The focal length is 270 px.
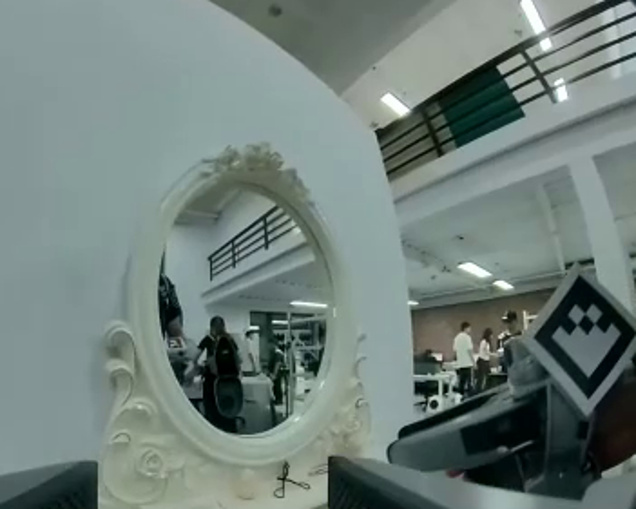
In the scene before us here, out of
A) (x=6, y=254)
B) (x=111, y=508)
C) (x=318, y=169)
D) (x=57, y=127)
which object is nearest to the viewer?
(x=111, y=508)

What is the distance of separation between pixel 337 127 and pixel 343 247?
566 millimetres

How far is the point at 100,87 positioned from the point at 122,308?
1.800ft

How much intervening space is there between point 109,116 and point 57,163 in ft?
0.57

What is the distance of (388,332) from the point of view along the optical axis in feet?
3.08

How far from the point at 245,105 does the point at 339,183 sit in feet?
1.27

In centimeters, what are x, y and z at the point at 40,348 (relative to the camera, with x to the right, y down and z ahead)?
(-43.5, 13.0, 26.8)

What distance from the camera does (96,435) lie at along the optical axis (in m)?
0.28

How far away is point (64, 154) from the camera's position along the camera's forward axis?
39.5 centimetres

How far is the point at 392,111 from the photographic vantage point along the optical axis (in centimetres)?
414.9

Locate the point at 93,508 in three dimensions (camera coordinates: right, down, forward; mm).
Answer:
(-61, 74, 39)

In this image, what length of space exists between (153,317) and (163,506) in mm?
349

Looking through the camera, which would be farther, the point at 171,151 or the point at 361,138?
the point at 361,138

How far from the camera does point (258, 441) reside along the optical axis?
459 millimetres

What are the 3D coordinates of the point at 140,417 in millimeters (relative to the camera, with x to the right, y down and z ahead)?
(-274, 259, 320)

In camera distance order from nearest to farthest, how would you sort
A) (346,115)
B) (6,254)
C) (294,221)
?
(6,254)
(294,221)
(346,115)

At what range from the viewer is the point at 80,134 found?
1.410 feet

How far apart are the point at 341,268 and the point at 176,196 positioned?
1.530 ft

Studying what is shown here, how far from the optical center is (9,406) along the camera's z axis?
0.20m

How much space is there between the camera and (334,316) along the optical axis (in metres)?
0.75

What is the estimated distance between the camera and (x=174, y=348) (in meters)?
0.43

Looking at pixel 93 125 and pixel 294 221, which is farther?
pixel 294 221
